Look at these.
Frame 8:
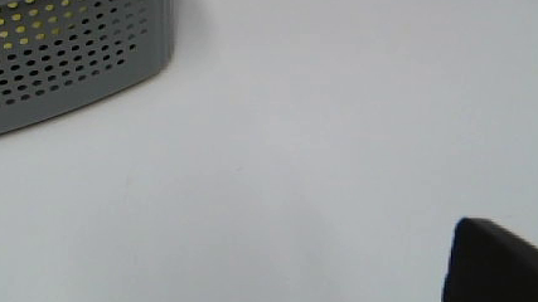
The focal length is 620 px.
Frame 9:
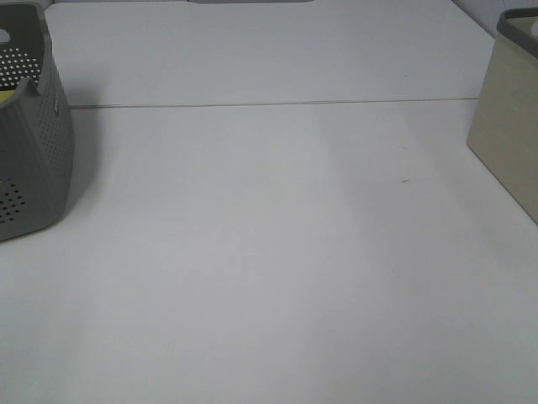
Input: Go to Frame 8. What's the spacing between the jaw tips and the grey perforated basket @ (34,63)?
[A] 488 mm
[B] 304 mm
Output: [B] 304 mm
